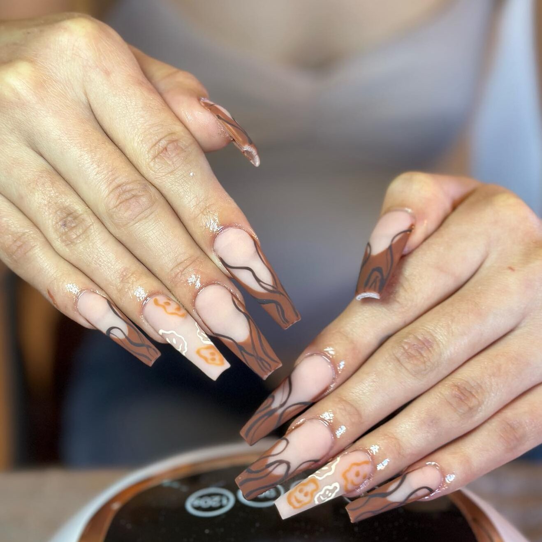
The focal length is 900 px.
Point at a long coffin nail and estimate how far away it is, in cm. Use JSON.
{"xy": [255, 274], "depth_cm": 27.9}
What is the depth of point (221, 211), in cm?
27.8
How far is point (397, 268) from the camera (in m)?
0.305
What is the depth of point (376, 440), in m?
0.284
